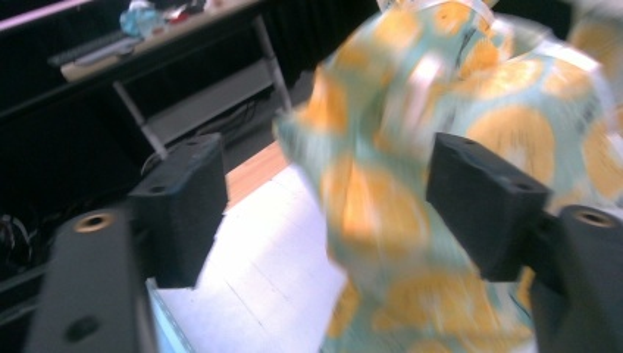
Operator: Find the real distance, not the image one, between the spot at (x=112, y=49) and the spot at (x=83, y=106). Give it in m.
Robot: 0.466 metres
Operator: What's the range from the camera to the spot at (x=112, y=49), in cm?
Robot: 102.6 centimetres
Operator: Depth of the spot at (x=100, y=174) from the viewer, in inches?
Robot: 60.4 inches
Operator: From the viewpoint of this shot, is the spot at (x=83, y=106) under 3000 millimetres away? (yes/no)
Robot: yes
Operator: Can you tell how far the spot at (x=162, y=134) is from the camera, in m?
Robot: 1.515 metres
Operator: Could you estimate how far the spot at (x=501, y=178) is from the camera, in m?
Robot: 0.080 metres
